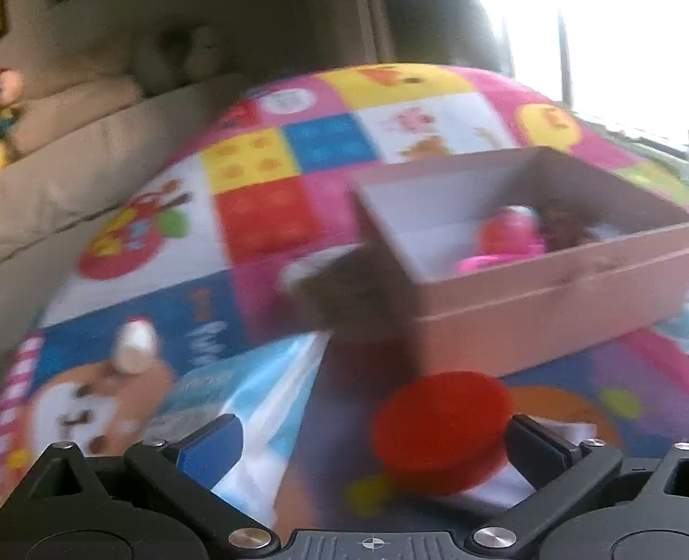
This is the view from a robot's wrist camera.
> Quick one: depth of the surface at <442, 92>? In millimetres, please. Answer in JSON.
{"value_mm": 542}
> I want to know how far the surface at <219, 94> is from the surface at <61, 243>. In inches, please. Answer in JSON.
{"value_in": 23.3}
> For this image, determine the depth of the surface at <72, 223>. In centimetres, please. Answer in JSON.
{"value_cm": 104.2}
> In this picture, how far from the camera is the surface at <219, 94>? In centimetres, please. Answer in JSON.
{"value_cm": 106.0}
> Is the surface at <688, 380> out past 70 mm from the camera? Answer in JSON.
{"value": true}
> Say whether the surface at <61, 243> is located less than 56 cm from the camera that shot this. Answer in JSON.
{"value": false}
